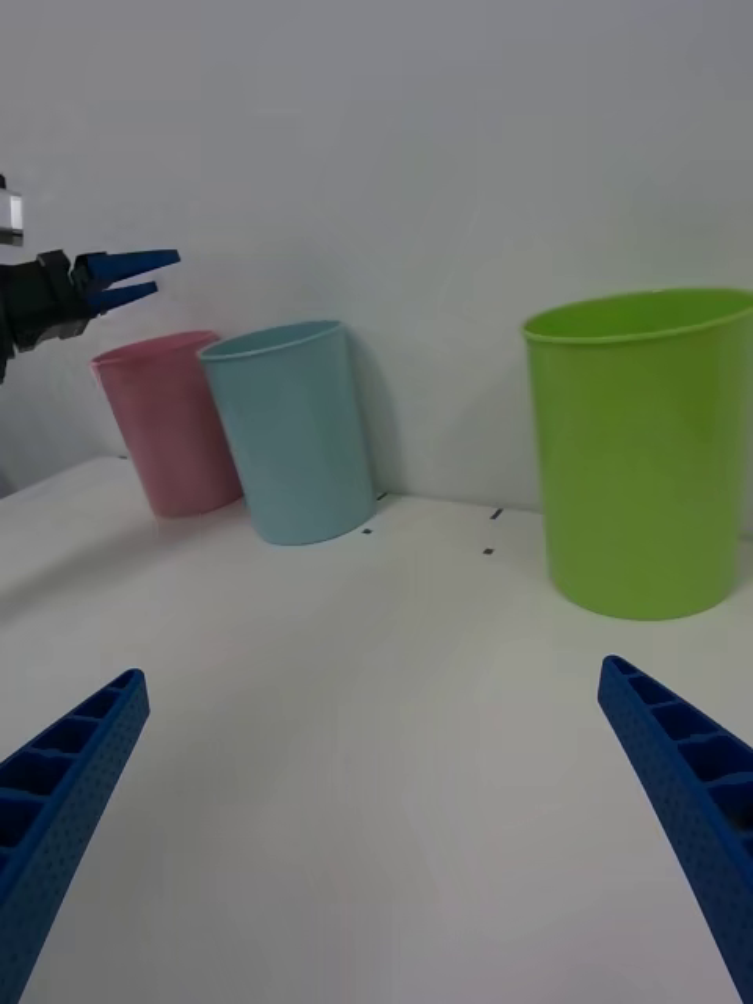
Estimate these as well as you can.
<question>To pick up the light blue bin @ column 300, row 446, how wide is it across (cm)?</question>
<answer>roughly 14.7 centimeters</answer>
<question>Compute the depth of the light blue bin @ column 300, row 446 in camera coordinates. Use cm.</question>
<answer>Looks like 62.5 centimeters.</answer>
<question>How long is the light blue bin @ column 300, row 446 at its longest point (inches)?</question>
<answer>I'd put the light blue bin @ column 300, row 446 at 10.0 inches.</answer>
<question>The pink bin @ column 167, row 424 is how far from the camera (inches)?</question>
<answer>That's 29.1 inches.</answer>
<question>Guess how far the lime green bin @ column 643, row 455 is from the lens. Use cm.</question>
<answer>Roughly 39.7 centimeters from the viewpoint.</answer>
